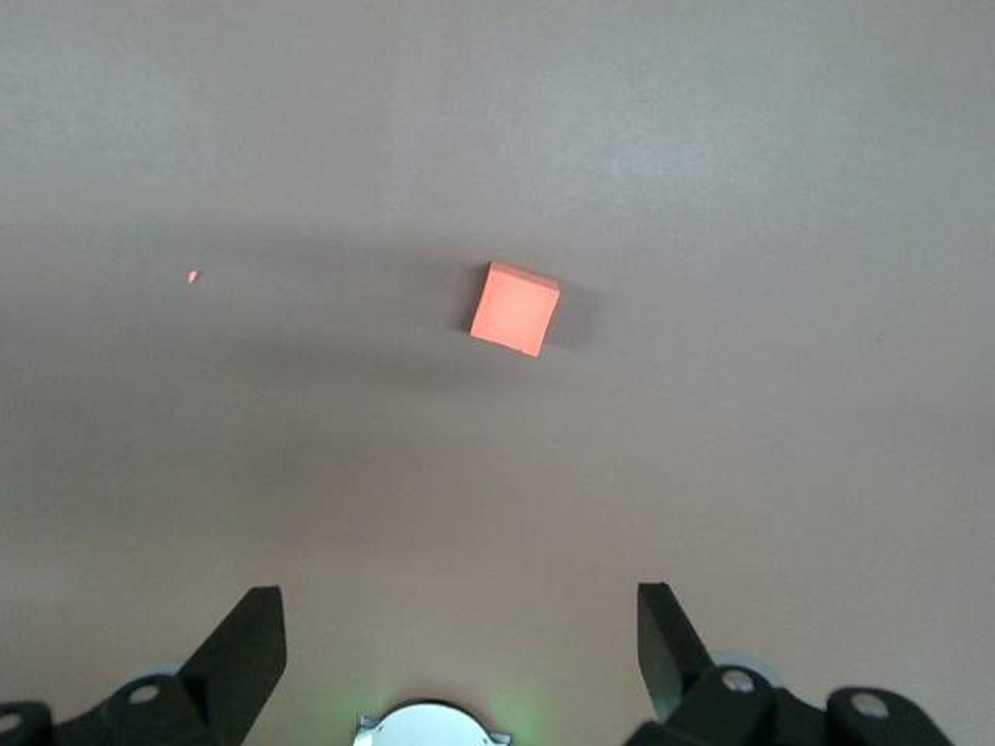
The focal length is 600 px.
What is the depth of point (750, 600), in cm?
66.1
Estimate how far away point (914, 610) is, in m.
0.65
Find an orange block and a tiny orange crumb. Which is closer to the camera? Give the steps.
Orange block: at (516, 308), depth ≈ 51.6 cm
Tiny orange crumb: at (193, 277), depth ≈ 58.2 cm
Comparison: 51.6 < 58.2
Closer to the camera: orange block
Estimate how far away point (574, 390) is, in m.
0.60
